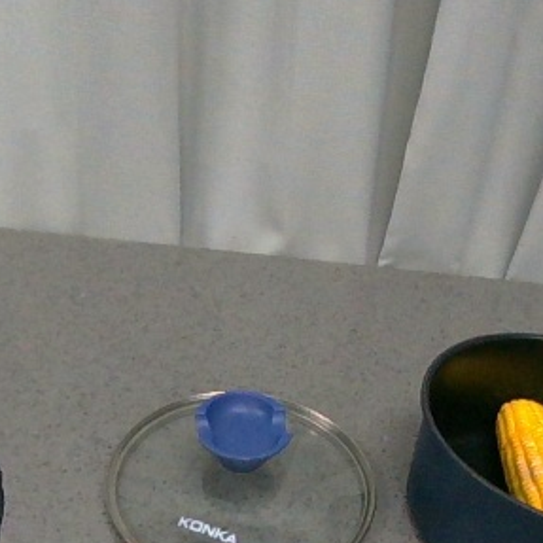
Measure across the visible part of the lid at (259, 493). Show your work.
True size ~ 16.6 cm
Edges: (108, 493), (373, 493)
Size in the image = 373 - 108 = 265 px
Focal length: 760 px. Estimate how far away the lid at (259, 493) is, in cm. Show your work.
Distance = focal length * true size / size in the image = 760 * 16.6 / 265 = 47.6 cm
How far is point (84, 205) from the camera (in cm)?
74.2
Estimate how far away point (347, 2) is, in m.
0.61
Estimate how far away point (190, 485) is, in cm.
48.0
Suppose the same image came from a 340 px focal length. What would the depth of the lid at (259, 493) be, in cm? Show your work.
Distance = focal length * true size / size in the image = 340 * 16.6 / 265 = 21.3 cm
